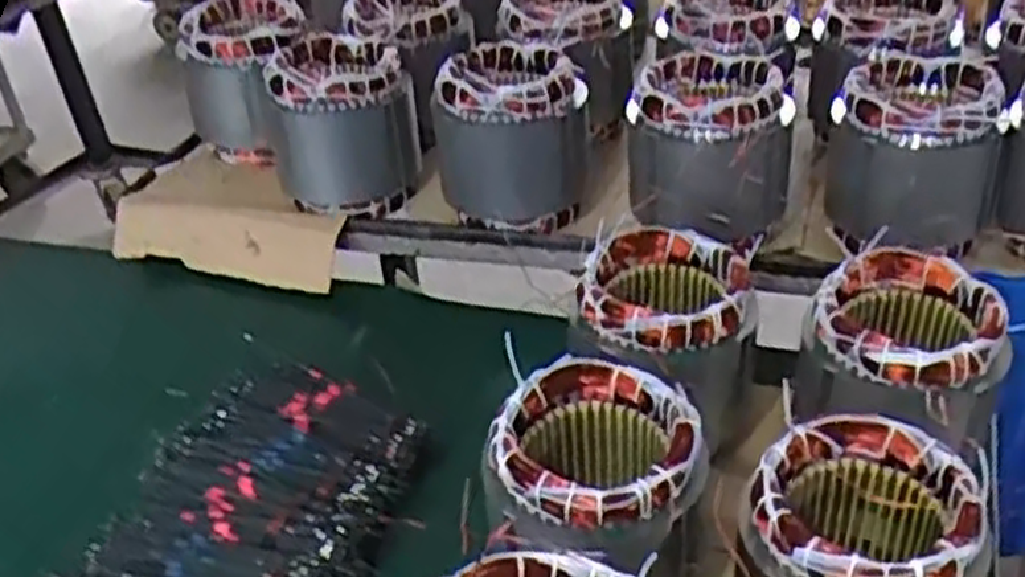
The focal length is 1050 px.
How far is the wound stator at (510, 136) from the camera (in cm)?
108.7
